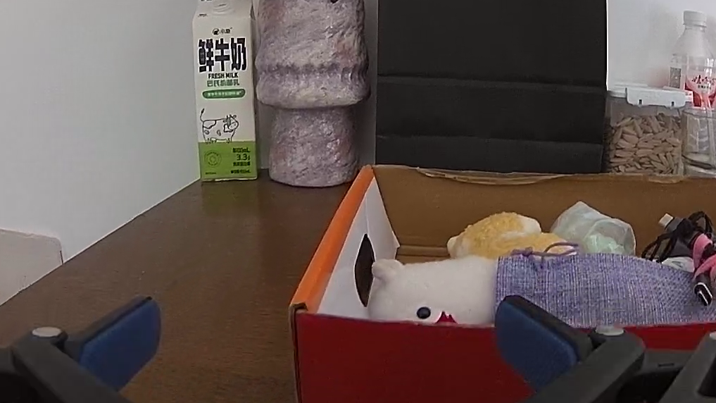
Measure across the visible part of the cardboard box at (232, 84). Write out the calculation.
True size ≈ 7.4 cm
Endpoints: (195, 86), (254, 84)
Apparent size = sqrt((254 - 195)^2 + (86 - 84)^2) = 59 px
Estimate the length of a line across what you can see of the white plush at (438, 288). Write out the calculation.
True size ≈ 6.5 cm
Endpoints: (371, 287), (494, 290)
Apparent size = sqrt((494 - 371)^2 + (290 - 287)^2) = 123 px
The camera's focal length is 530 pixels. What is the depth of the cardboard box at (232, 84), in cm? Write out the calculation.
Depth = focal length * true size / apparent size = 530 * 7.4 / 59 = 66.5 cm
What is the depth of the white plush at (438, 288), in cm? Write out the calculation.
Depth = focal length * true size / apparent size = 530 * 6.5 / 123 = 28.0 cm
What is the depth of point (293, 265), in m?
0.401
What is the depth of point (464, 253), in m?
0.316
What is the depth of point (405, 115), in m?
0.572
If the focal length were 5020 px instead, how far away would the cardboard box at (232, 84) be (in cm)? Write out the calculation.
Depth = focal length * true size / apparent size = 5020 * 7.4 / 59 = 629.6 cm
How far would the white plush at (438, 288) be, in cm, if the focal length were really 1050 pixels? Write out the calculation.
Depth = focal length * true size / apparent size = 1050 * 6.5 / 123 = 55.5 cm
